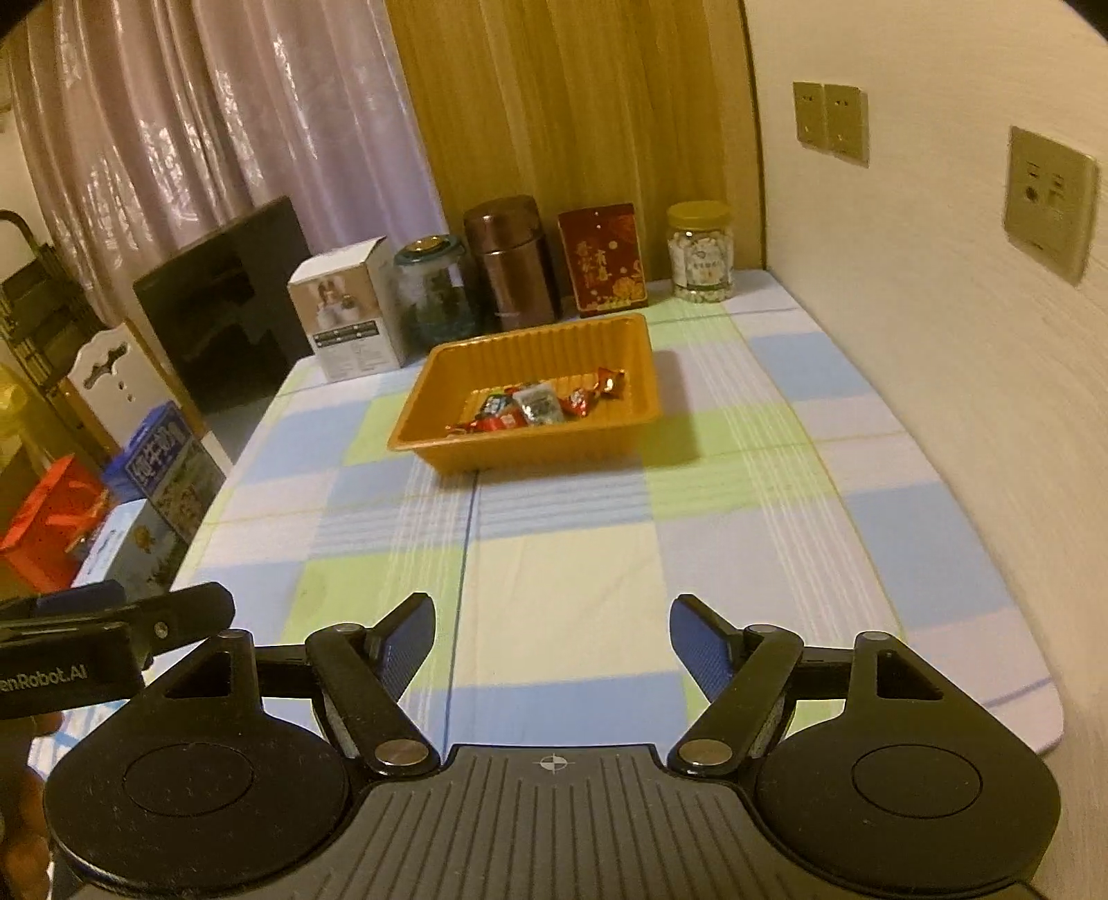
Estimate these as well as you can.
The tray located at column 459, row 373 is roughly 26.9cm across.
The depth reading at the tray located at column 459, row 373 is 64.8cm.
